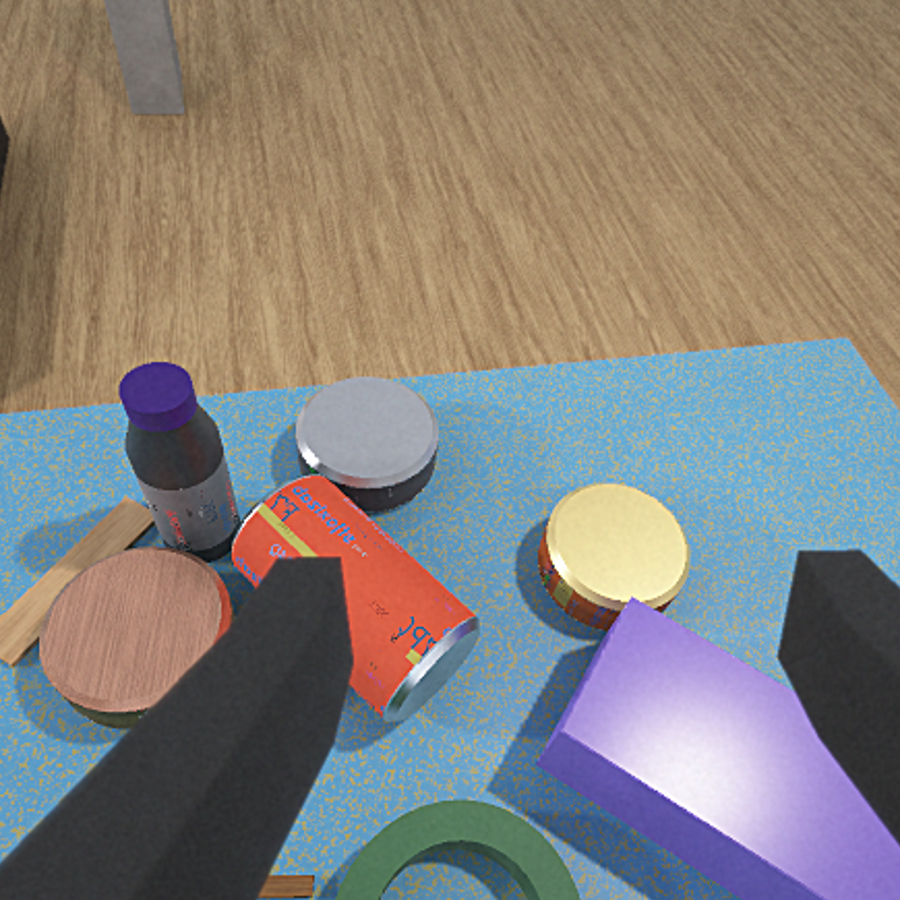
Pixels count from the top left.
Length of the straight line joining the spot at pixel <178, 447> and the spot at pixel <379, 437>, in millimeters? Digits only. 127
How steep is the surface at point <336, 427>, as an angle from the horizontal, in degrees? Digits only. 0
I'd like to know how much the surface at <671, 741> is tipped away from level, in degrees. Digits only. 0
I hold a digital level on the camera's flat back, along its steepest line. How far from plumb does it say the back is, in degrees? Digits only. 53
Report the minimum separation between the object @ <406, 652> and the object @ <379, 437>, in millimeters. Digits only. 7
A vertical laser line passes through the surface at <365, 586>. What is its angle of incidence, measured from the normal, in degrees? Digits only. 8
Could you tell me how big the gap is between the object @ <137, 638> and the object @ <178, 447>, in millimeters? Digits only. 8
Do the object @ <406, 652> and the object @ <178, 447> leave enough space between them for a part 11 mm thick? yes
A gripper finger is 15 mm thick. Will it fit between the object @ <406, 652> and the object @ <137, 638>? no
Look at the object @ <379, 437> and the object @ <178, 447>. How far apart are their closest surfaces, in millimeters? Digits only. 43
